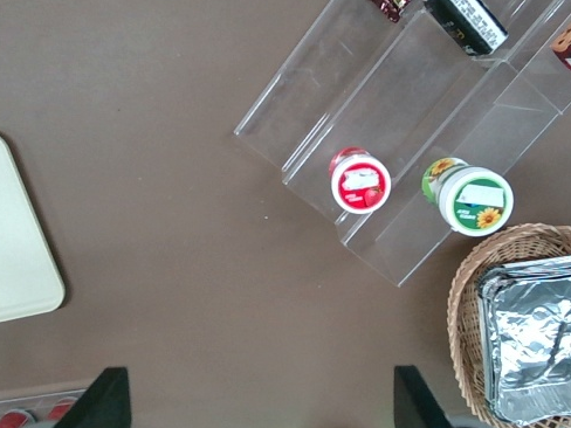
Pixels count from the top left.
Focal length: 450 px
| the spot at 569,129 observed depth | 56.2 centimetres |
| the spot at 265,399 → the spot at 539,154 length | 52.1 centimetres |
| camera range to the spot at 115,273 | 64.0 centimetres |
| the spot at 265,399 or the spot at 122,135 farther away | The spot at 265,399 |
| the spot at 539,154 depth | 57.2 centimetres |
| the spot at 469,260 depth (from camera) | 57.6 centimetres |
